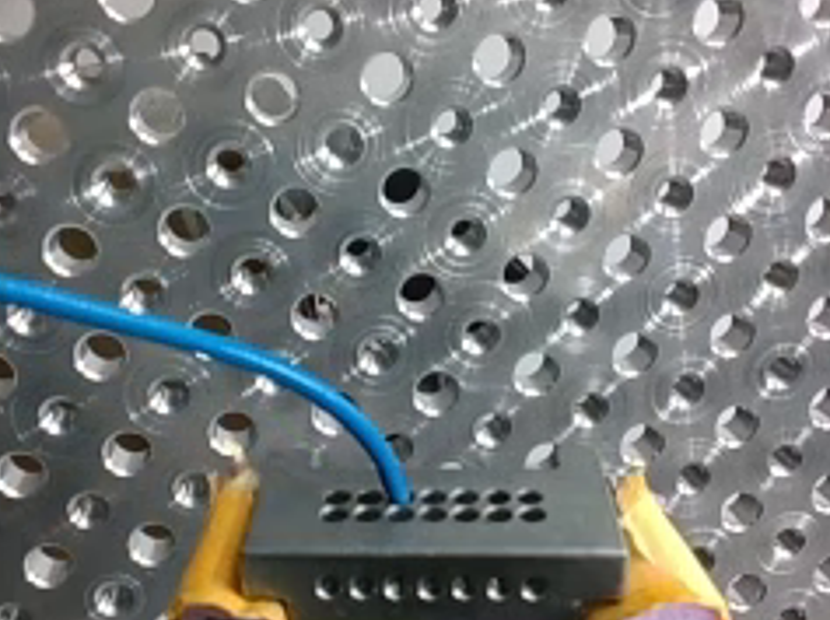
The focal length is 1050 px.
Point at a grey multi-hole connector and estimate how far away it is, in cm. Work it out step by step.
Location: (502, 551)
Opposite edges: (246, 544), (621, 544)
Span in pixels = 621 − 246 = 375 px
Actual span ≈ 4.0 cm
Distance from the camera = focal length × actual span ÷ span in pixels = 1050 × 4.0 ÷ 375 = 11.2 cm
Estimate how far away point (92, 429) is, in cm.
19.8
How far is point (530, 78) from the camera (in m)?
0.188
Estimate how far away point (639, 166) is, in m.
0.195
